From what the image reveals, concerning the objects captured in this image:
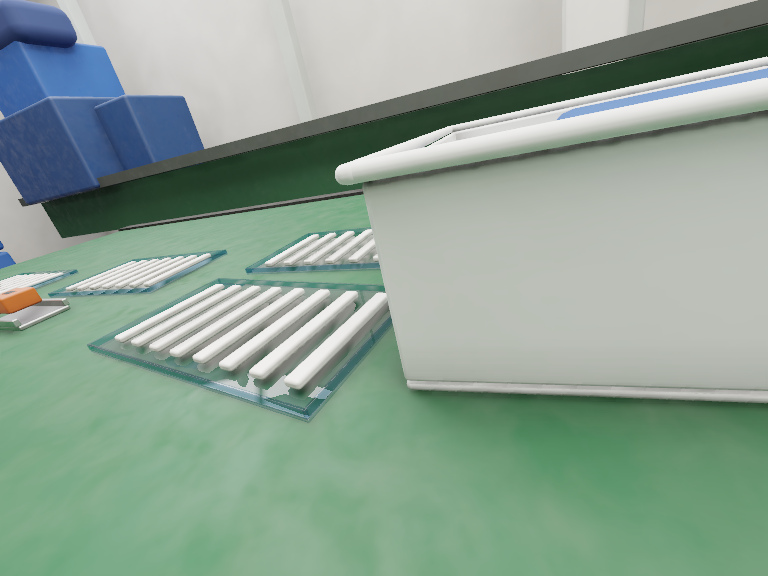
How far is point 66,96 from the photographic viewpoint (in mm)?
1897

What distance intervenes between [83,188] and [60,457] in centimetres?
229.1

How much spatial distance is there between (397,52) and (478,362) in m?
2.028

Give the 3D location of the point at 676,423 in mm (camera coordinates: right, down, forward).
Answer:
(145, 67, 170)

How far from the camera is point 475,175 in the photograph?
158mm

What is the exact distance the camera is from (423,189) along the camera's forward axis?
167 mm

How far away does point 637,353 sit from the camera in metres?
0.174

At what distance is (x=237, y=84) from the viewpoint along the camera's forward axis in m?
2.179

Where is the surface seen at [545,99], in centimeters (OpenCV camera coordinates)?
(51.1, -59.6, 108.4)

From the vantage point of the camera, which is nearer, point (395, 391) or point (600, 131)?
point (600, 131)

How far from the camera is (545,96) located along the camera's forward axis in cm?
108.1

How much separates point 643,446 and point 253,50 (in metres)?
2.567

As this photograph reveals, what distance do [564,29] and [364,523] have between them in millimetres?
1573

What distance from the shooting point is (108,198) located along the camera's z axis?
2048mm

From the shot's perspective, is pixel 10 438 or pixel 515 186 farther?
pixel 10 438

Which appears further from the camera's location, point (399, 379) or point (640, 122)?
point (399, 379)

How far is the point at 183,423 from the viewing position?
24.7 centimetres

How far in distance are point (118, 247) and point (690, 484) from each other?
1.429 meters

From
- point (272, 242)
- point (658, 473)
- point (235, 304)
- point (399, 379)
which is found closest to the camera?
point (658, 473)

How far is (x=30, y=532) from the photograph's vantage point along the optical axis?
0.620ft

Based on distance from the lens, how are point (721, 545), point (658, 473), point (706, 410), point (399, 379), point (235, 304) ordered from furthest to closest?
point (235, 304), point (399, 379), point (706, 410), point (658, 473), point (721, 545)

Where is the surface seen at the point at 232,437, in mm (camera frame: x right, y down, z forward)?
(-99, 98, 224)

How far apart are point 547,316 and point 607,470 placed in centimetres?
7.4
